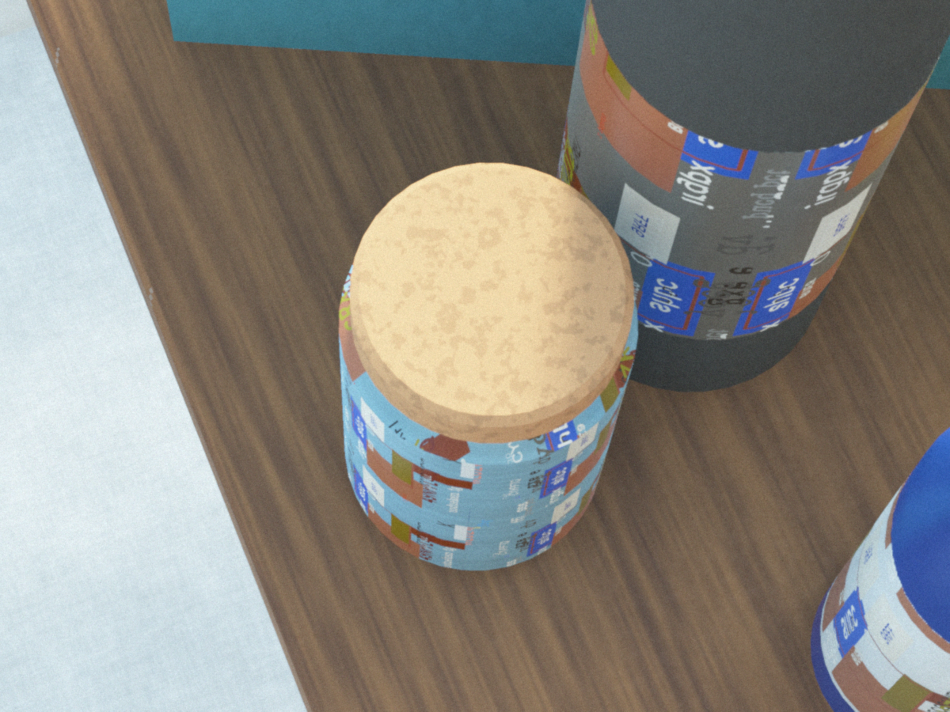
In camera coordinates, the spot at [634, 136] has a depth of 19.8 inches.
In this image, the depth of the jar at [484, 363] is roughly 19.7 inches.
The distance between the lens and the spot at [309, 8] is 24.9 inches.
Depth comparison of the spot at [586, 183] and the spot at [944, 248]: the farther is the spot at [944, 248].
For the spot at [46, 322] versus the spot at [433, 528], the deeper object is the spot at [46, 322].
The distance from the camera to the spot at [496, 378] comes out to 19.7 inches.
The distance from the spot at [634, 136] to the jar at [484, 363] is 2.3 inches.
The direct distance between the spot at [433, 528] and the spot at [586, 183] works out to 3.6 inches.
